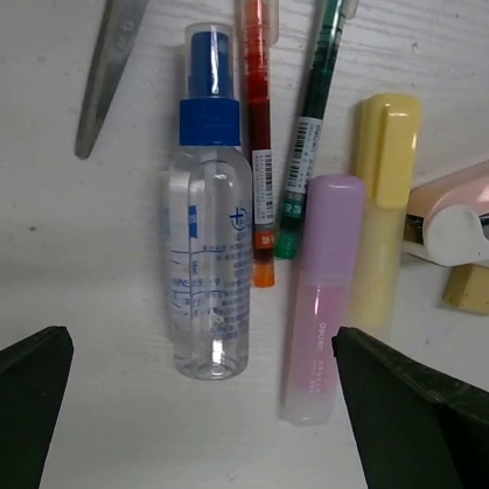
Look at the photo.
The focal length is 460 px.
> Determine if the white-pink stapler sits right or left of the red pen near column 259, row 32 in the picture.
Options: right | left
right
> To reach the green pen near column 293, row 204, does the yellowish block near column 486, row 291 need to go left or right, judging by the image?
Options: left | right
left
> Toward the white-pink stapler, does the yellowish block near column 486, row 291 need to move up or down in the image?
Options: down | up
up
